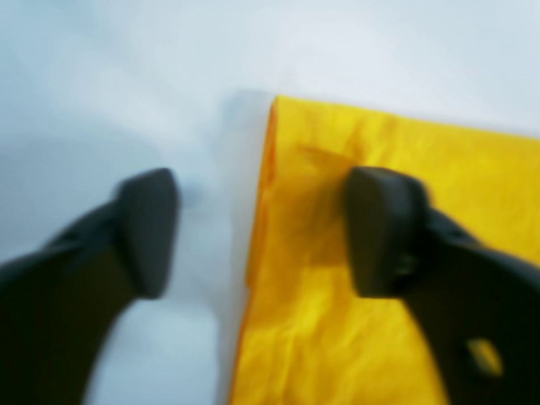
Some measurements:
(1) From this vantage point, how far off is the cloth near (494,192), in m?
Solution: 0.133 meters
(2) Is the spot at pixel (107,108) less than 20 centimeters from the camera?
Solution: yes
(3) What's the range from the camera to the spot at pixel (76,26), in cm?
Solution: 13.2 centimeters
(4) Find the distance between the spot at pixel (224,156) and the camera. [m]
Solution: 0.132 meters
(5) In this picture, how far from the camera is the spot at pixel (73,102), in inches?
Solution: 5.2 inches
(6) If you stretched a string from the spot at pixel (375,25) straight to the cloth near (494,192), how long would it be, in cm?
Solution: 8.9 centimeters
